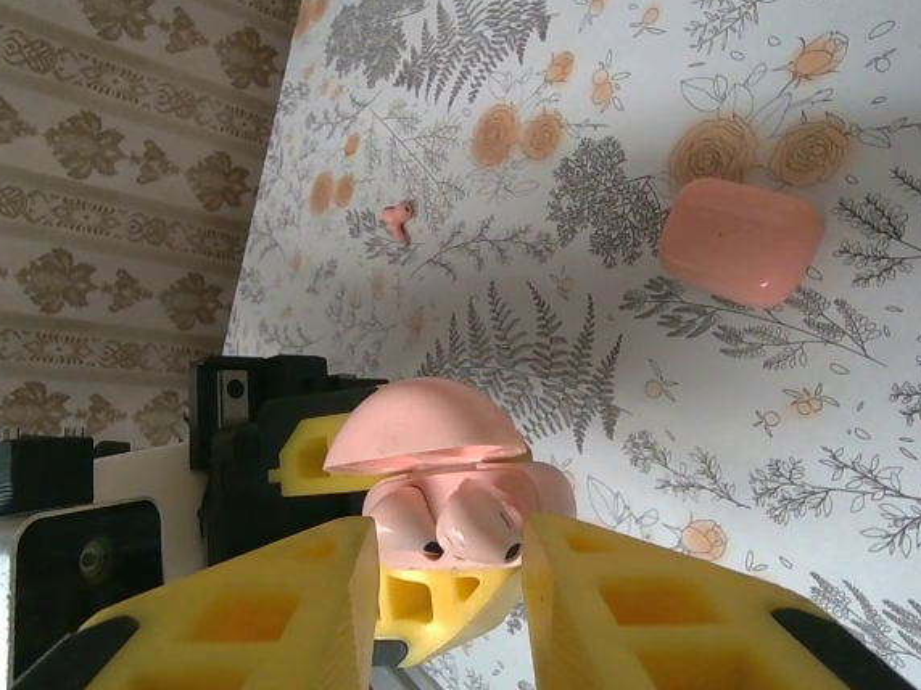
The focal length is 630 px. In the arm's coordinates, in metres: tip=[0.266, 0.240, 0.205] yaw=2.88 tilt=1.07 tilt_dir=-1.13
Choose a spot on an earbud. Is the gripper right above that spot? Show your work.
Earbud: pixel (479, 521)
Where the gripper would land: (880, 507)
Error right in the image ≈ -0.017 m
Error up in the image ≈ 0.002 m
Image right, in the arm's axes = (cos(yaw), sin(yaw)) = (cos(2.88), sin(2.88)) = (-0.966, 0.259)
Image up, in the arm's axes = (-sin(yaw), cos(yaw)) = (-0.259, -0.966)
Move = error right × image right + error up × image up = -0.017 × (-0.966, 0.259) + 0.002 × (-0.259, -0.966) = (0.016, -0.006) m
New position = tip + move = (0.266, 0.240) + (0.016, -0.006) = (0.282, 0.234) m
Distance to move = √(0.016² + (-0.006)²) = 0.017 m
Lined up (within 0.02 m)? 0.017 < 0.02, so yes
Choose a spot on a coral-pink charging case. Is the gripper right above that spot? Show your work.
Coral-pink charging case: pixel (432, 433)
Where the gripper would land: (880, 507)
Error right in the image ≈ -0.020 m
Error up in the image ≈ 0.018 m
Image right, in the arm's axes = (cos(yaw), sin(yaw)) = (cos(2.88), sin(2.88)) = (-0.966, 0.259)
Image up, in the arm's axes = (-sin(yaw), cos(yaw)) = (-0.259, -0.966)
Move = error right × image right + error up × image up = -0.020 × (-0.966, 0.259) + 0.018 × (-0.259, -0.966) = (0.015, -0.023) m
New position = tip + move = (0.266, 0.240) + (0.015, -0.023) = (0.281, 0.217) m
Distance to move = √(0.015² + (-0.023)²) = 0.027 m
Lined up (within 0.02 m)? 0.027 ≥ 0.02, so no
